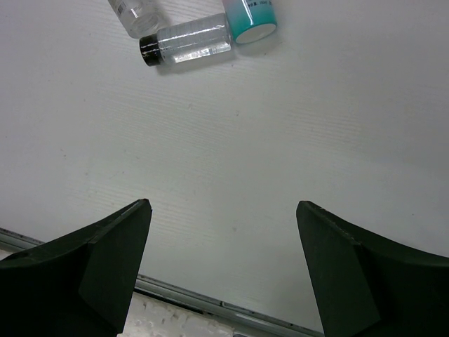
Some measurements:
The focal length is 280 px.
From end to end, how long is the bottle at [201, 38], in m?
0.090m
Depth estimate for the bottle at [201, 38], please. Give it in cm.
26.2cm
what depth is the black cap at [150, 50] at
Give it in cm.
27.3cm
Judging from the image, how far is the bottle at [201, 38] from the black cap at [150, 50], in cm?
5.3cm
